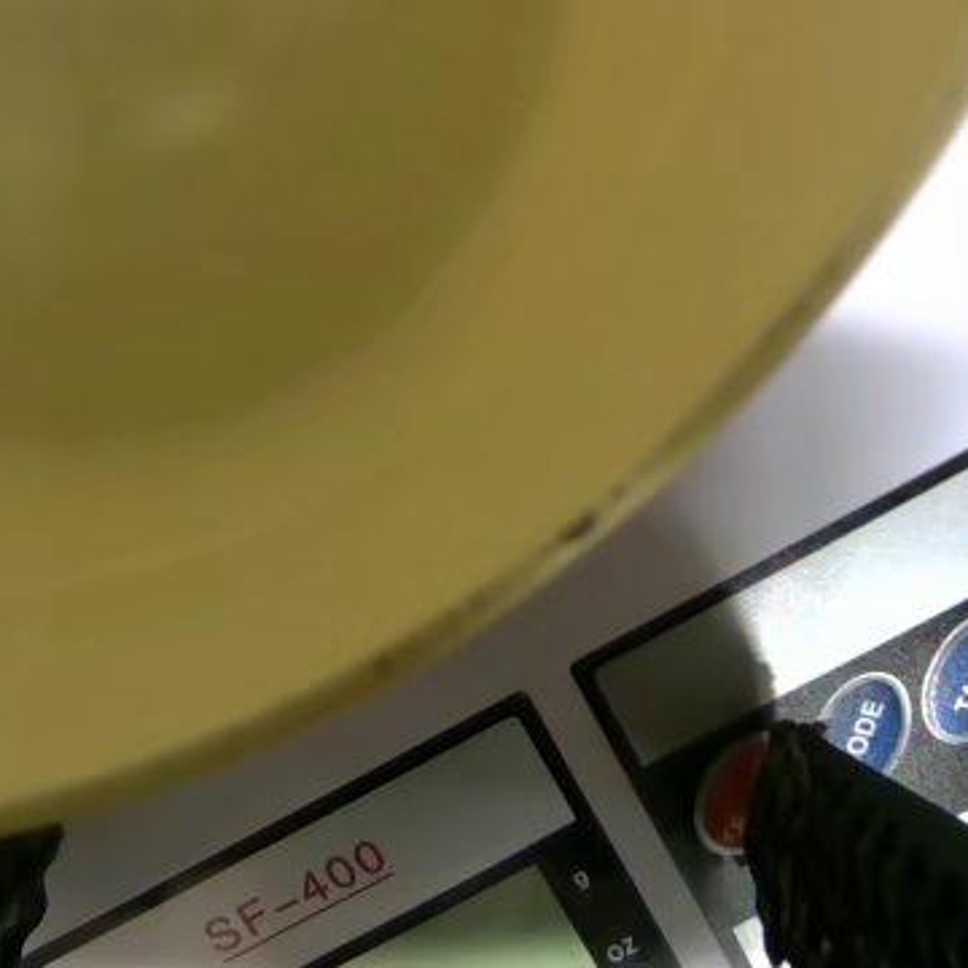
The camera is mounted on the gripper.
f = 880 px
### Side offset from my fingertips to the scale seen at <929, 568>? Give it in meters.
Right by 0.059 meters

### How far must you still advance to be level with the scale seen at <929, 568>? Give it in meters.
0.012 meters

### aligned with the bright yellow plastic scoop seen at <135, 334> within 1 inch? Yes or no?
No

